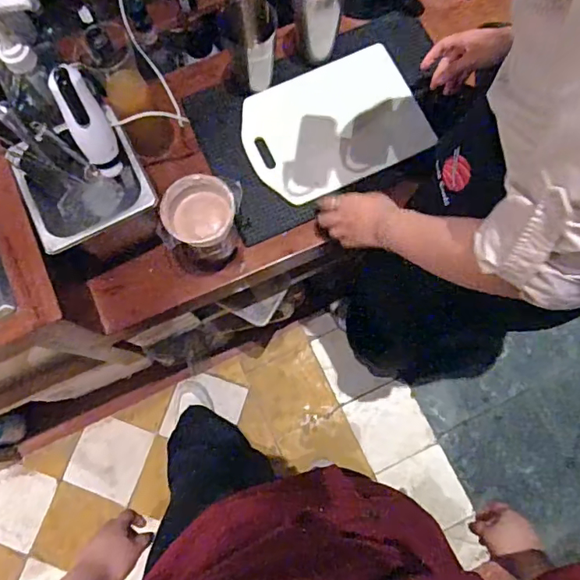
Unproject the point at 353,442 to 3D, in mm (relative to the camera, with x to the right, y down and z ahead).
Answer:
(179, 430, 1422)

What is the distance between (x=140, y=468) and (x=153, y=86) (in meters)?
1.007

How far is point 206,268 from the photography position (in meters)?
0.802

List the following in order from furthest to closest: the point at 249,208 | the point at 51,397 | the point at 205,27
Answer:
the point at 51,397 → the point at 205,27 → the point at 249,208

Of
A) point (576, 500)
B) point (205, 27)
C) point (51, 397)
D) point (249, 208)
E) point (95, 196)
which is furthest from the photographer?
point (576, 500)

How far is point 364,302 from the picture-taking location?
146.3 cm

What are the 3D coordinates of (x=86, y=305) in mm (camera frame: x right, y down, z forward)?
(-319, 25, 793)

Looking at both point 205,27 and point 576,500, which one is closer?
point 205,27

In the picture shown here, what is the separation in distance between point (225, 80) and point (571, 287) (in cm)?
68.8

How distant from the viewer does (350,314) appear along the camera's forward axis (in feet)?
4.805

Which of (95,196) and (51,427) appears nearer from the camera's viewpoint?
(95,196)

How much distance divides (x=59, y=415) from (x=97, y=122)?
1.024 meters

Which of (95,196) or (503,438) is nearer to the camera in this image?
(95,196)

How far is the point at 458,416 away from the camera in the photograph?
1.425 meters

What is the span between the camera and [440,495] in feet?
4.530

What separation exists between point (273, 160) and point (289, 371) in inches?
30.28

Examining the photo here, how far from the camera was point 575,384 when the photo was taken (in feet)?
4.746

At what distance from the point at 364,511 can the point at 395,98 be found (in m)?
0.644

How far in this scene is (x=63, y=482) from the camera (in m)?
1.407

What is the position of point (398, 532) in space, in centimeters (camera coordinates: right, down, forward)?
(9.8, 21.9, 45.7)

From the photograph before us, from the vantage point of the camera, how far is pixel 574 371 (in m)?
1.451

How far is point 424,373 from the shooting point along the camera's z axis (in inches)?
57.01

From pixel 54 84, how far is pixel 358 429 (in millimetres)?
1150
